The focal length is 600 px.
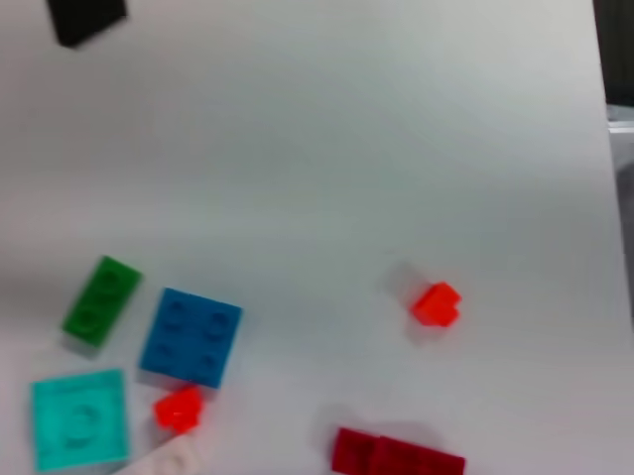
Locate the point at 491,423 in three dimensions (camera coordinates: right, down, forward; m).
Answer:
(0.069, 0.074, 0.240)

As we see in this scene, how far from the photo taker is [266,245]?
0.244m

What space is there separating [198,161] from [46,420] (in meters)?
0.113

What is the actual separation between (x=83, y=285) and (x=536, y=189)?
0.619ft

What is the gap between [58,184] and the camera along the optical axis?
24.0 cm

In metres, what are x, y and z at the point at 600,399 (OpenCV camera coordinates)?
(0.114, 0.065, 0.246)

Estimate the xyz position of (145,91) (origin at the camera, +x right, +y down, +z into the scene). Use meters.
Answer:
(-0.071, -0.060, 0.251)

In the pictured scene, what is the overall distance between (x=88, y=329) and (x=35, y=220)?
0.051 m

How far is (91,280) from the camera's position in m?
0.225

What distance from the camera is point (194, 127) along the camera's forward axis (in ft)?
0.820

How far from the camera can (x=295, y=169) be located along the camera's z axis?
25.1 centimetres

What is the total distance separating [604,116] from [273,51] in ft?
0.484

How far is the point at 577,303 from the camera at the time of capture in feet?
0.828

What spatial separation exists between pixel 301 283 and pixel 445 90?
105 millimetres

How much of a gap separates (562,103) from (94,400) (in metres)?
0.226

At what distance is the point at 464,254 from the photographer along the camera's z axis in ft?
0.825

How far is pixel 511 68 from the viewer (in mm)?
269

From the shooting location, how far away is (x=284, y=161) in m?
0.251
